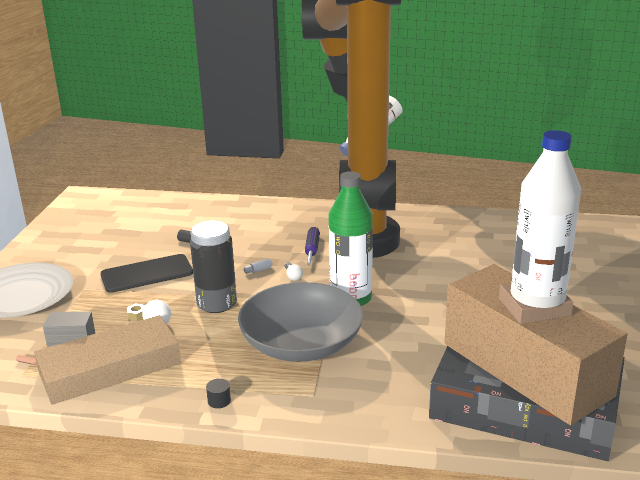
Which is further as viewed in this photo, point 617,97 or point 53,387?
point 617,97

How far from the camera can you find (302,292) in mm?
1267

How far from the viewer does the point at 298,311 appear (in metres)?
1.259

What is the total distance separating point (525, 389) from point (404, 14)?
10.055 ft

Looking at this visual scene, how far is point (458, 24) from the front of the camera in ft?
12.287

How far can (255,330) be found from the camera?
3.969 feet

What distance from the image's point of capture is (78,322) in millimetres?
1172

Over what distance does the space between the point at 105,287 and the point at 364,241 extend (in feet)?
1.428

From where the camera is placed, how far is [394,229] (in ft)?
4.737

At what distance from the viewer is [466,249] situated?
1447 millimetres

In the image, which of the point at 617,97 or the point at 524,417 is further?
the point at 617,97

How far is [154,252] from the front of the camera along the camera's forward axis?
1462 millimetres

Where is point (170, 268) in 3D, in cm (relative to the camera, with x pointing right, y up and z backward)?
(-25.2, -4.8, -139.1)

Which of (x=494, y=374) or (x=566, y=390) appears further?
(x=494, y=374)

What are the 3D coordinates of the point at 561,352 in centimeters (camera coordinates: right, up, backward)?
(27.1, -12.6, -92.7)

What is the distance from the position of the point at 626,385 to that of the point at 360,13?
0.649m

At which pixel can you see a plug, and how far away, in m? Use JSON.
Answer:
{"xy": [258, 266], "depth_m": 1.384}

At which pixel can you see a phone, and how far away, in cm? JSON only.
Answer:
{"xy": [146, 273], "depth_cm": 137.8}

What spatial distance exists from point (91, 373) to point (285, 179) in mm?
2770
